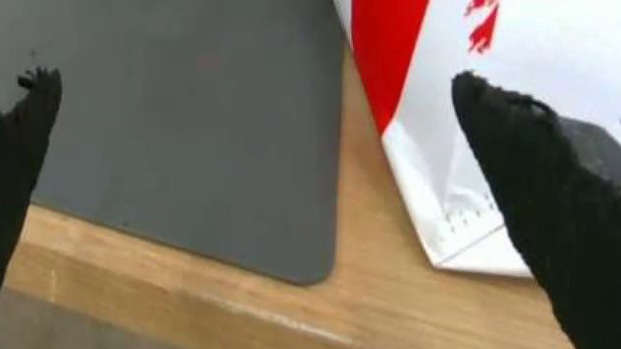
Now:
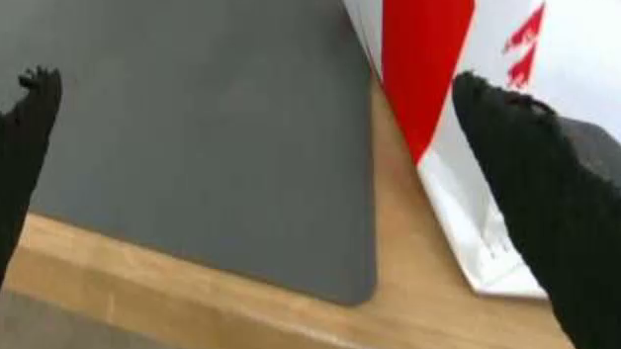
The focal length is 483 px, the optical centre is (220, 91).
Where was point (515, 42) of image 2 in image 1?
[477, 4]
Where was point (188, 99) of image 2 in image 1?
[152, 73]
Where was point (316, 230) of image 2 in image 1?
[276, 208]
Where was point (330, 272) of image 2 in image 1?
[287, 250]
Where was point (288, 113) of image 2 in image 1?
[255, 89]
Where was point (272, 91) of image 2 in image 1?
[240, 67]
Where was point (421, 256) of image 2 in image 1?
[383, 236]
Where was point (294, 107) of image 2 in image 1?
[261, 83]
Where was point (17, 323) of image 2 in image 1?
out of view
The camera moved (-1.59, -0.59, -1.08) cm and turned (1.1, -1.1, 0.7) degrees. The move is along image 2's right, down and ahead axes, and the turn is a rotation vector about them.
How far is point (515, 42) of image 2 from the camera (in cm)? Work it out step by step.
Match in image 1: (477, 4)
Lens distortion: small, but non-square pixels can throw off triangulation
Depth by eye ≈ 18.0 cm
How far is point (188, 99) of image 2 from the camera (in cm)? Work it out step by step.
Match in image 1: (152, 73)
Lens distortion: small
Without the rotation = (152, 73) rotated by (-1.1, 1.1, -0.7) degrees = (161, 83)
Shift in x = 161 - 188 = -27 px
Pixels from centre = 161 - 220 = -59 px
Depth = (focal length × move right - pixels from centre × move ahead) / shift = (483 × (-1.59) - (-59) × (-1.08)) / (-27) = (-767.97 - 63.72) / (-27) = -831.69 / (-27) = 30.8 cm
